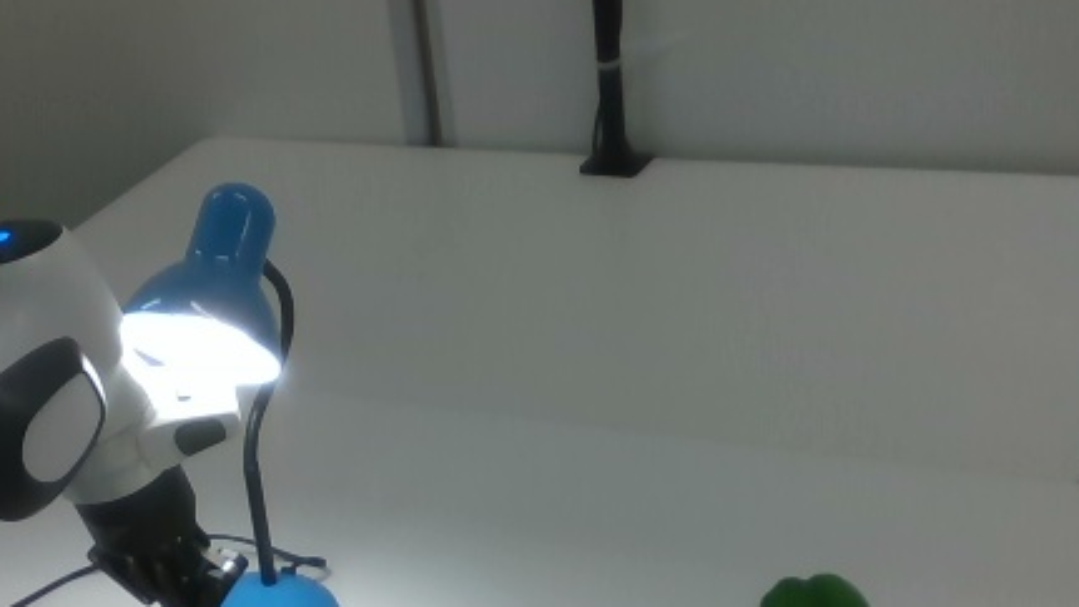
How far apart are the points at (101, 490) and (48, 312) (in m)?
0.135
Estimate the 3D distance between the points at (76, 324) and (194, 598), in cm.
26.3
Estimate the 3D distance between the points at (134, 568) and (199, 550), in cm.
5.3
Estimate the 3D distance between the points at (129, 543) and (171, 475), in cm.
5.3
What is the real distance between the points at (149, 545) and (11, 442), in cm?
18.6
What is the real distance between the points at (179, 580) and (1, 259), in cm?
28.1
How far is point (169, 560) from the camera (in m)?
1.036
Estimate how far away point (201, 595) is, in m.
1.078
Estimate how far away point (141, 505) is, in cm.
98.2
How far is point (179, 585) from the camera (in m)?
1.050
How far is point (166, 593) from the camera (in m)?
1.059
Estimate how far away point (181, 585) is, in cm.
105.8
